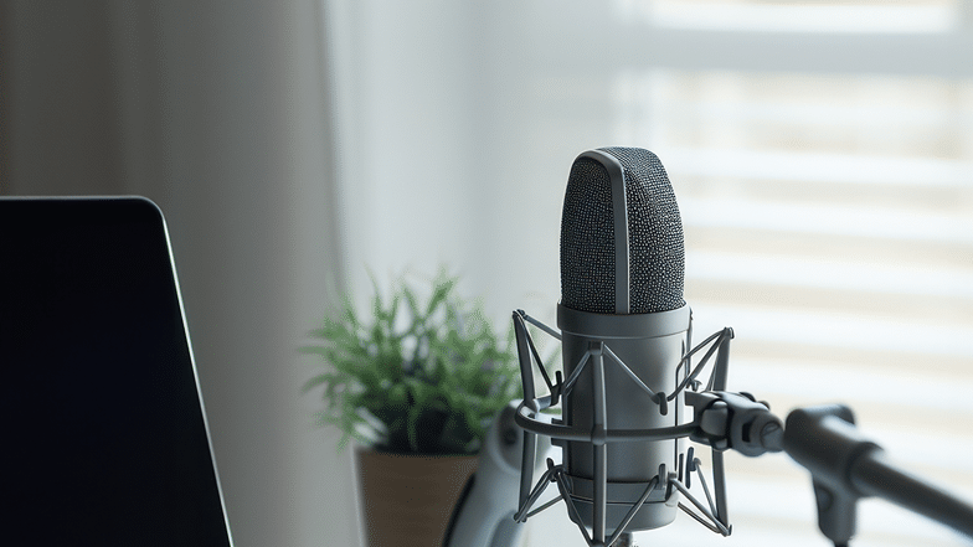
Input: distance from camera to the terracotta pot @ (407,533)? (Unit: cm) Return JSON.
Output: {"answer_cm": 106.9}
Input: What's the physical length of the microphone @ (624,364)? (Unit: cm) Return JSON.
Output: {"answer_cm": 18.1}
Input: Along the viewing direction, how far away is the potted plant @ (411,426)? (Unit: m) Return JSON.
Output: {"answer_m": 1.052}
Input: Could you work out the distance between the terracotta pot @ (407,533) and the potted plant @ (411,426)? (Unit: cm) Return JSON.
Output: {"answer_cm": 6.3}
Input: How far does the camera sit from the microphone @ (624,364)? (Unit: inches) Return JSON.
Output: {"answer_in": 34.0}
